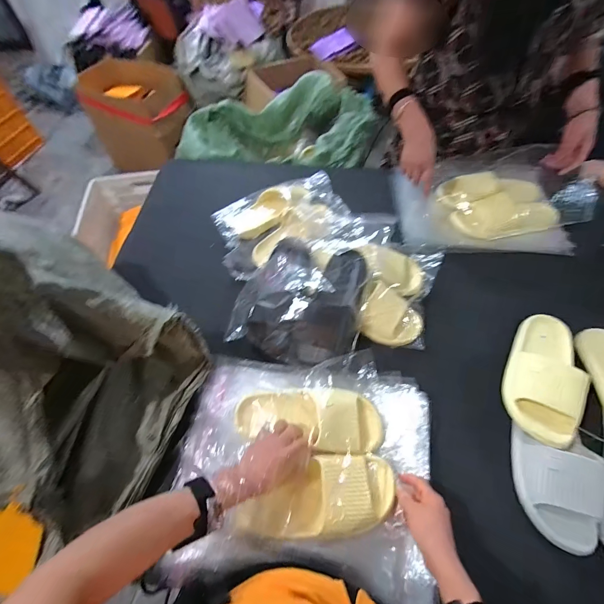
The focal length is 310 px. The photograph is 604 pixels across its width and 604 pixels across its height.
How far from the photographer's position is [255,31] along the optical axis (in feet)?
6.952

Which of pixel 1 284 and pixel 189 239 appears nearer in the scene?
pixel 1 284

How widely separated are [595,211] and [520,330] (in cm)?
52.0

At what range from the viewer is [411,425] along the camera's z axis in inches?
20.88

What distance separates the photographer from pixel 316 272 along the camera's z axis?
0.601 m

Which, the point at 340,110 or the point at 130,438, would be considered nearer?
the point at 130,438

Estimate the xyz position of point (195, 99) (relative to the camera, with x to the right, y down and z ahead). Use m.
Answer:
(-0.672, -1.277, 1.941)

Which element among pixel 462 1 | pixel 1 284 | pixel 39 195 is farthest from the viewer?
pixel 39 195

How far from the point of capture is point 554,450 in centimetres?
49.1

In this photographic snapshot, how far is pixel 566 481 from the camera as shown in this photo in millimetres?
481

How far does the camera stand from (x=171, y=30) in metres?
2.054

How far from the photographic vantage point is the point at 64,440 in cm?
49.7

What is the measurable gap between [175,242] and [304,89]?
0.908 m

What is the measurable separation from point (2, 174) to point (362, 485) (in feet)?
7.940

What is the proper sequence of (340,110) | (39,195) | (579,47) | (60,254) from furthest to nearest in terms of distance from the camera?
1. (39,195)
2. (340,110)
3. (579,47)
4. (60,254)

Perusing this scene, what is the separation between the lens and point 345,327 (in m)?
0.583

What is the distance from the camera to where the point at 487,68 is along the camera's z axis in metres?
0.688

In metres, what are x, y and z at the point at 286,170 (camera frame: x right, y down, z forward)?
(-0.052, -0.454, 1.069)

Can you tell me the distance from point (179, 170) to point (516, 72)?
850mm

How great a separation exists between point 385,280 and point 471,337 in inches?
9.28

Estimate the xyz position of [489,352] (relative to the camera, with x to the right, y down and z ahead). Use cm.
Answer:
(40.2, 10.8, 66.1)

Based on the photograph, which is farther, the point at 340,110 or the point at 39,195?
the point at 39,195

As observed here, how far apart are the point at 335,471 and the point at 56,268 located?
0.536 m
